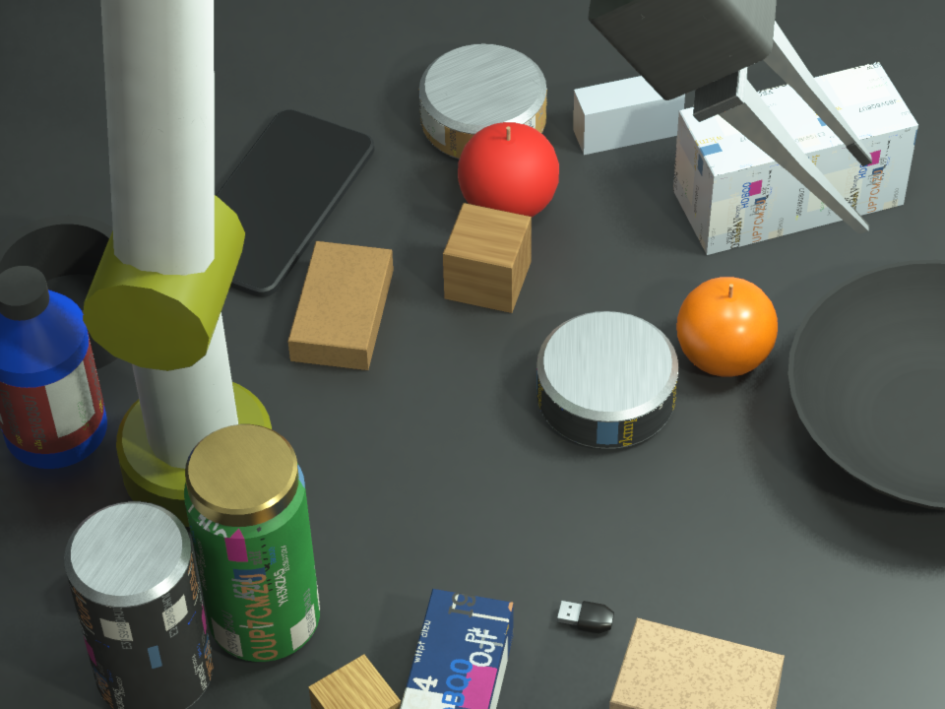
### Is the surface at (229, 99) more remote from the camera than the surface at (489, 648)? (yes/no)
Yes.

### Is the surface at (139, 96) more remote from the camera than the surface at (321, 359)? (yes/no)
No.

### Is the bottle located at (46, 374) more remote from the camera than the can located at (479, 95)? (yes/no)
No.

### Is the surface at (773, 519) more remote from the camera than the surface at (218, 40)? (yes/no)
No.

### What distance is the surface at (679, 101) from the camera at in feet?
5.1 ft.

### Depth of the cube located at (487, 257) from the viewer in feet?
4.7 ft.

